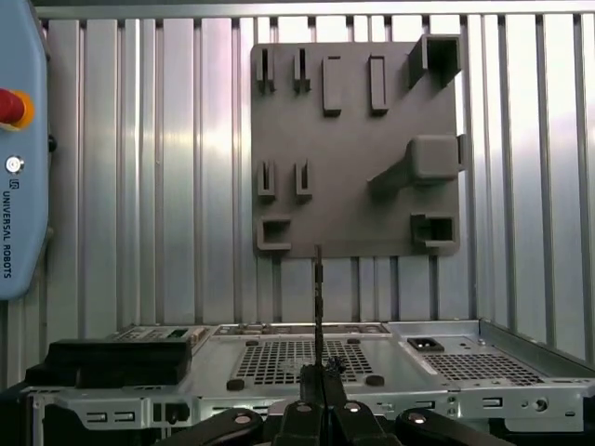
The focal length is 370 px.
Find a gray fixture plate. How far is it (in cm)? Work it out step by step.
Location: (348, 148)
Opposite edges: (353, 43), (356, 255)
Span in the image = sqrt((356 - 353)^2 + (255 - 43)^2) = 212 px
Physical span ≈ 21.5 cm
Depth = focal length * physical span / span in the image = 370 * 21.5 / 212 = 37.5 cm
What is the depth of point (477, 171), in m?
0.374
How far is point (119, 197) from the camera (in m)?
0.371
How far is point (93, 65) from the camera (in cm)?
37.4
